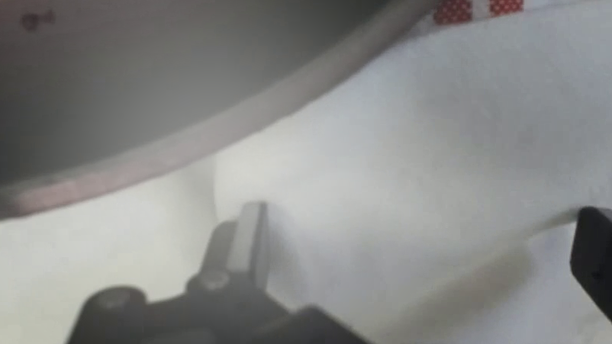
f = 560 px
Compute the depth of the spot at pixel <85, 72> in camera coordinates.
5.4 inches.
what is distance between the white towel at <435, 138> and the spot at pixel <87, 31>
3.8 inches.
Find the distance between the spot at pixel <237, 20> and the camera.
5.4 inches.
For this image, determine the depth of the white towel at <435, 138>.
6.1 inches.
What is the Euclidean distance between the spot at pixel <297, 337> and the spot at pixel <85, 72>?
3.4 inches.
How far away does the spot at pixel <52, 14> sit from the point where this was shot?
5.7 inches.
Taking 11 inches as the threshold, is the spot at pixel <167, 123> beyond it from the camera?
No.
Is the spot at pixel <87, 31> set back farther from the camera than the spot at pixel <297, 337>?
Yes.
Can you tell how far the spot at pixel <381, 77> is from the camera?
6.0 inches.
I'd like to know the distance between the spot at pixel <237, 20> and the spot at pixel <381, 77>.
1.6 inches.
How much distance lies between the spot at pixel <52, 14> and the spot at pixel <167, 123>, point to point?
2.2 inches.
